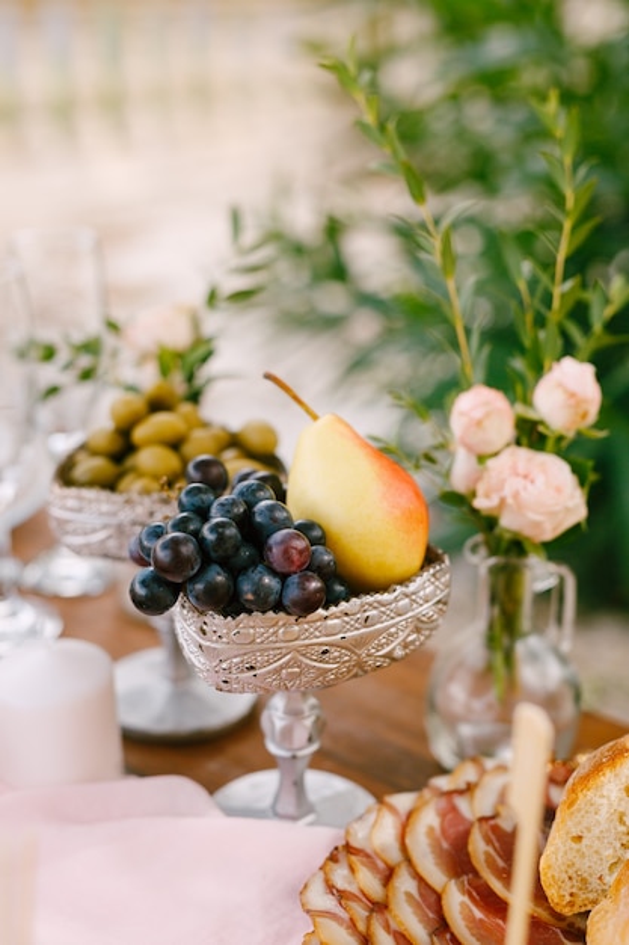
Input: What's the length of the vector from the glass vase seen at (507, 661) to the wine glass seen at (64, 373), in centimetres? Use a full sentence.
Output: The Euclidean distance from the glass vase seen at (507, 661) to the wine glass seen at (64, 373) measures 33.3 centimeters.
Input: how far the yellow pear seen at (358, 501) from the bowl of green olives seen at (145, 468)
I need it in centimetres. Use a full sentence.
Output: From the yellow pear seen at (358, 501) to the bowl of green olives seen at (145, 468) it is 16.4 centimeters.
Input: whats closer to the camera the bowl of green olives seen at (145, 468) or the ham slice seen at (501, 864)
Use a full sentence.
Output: Comparing the bowl of green olives seen at (145, 468) with the ham slice seen at (501, 864), the nearer to the camera is the ham slice.
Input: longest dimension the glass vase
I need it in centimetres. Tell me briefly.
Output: Tip to tip, the glass vase measures about 11.8 centimeters.
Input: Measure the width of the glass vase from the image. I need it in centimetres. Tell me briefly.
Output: The glass vase measures 7.1 centimeters across.
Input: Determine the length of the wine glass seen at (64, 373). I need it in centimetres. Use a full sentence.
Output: Along its longest axis, the wine glass seen at (64, 373) measures 22.6 centimeters.
